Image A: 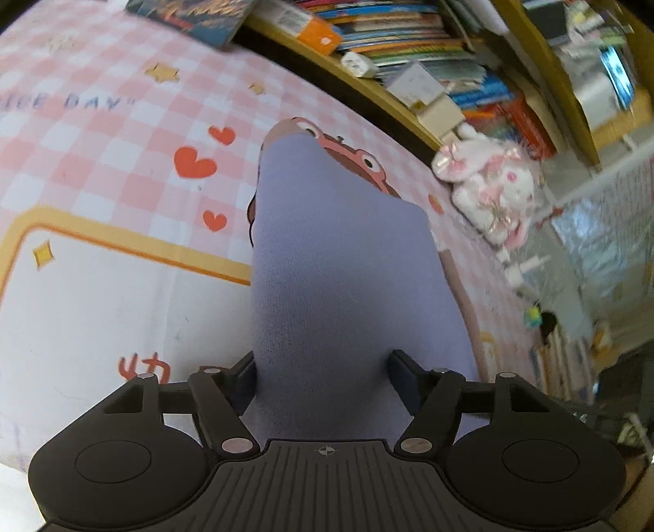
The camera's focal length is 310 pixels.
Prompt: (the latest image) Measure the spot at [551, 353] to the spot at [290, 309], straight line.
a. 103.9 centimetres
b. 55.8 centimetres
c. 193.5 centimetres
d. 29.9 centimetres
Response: b

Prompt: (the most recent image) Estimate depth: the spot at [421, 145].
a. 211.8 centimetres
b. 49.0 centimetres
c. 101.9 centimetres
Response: b

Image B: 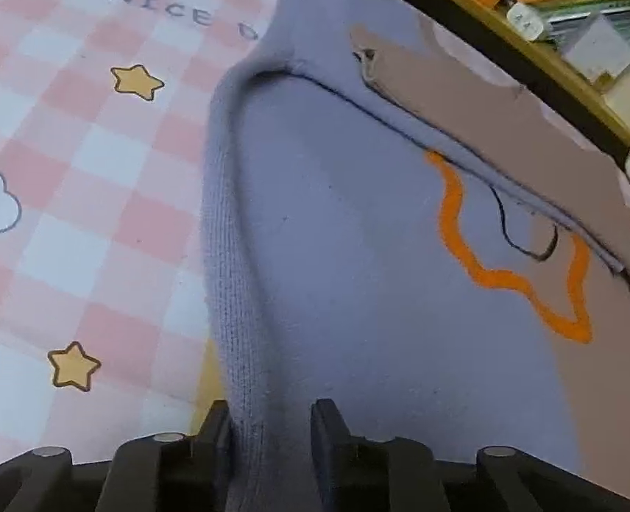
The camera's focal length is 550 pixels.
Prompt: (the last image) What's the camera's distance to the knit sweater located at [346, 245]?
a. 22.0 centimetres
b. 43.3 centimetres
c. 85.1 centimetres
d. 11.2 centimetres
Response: a

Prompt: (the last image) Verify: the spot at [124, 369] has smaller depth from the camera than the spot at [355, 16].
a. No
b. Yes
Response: b

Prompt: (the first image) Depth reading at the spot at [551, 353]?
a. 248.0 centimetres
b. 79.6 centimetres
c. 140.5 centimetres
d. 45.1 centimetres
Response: d

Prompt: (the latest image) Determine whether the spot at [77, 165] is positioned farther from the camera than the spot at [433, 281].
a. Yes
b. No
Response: b

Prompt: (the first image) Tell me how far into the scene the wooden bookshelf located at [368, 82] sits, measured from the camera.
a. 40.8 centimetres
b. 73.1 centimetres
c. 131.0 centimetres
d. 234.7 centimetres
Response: a

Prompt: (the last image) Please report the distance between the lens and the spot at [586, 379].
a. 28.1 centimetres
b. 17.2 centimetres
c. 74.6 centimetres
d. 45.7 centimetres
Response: a

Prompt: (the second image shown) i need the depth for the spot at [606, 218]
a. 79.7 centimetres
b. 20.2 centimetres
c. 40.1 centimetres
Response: c

